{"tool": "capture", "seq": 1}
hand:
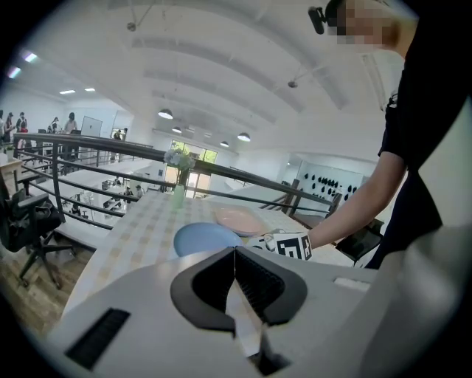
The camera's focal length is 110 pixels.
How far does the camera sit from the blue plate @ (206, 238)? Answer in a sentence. Its depth is about 1.3 ft.
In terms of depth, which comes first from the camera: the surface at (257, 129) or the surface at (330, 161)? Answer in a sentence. That's the surface at (330, 161).
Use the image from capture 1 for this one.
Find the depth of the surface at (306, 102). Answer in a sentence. It's 8.1 ft away.
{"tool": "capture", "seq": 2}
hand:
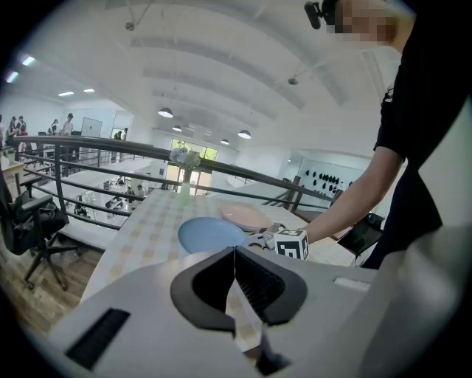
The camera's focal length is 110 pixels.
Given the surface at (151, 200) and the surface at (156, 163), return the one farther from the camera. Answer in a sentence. The surface at (156, 163), it's more distant.
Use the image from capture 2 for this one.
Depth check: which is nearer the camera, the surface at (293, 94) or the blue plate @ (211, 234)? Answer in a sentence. That's the blue plate @ (211, 234).
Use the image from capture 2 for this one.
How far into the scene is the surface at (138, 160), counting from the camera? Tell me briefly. Around 13.7 ft.
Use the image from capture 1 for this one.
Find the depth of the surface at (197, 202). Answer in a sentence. Its depth is about 2.3 ft.
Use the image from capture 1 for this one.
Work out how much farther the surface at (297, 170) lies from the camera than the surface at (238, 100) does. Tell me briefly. About 4.0 ft.
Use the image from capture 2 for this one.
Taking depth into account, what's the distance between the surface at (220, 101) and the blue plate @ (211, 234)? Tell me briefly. roughly 15.1 ft
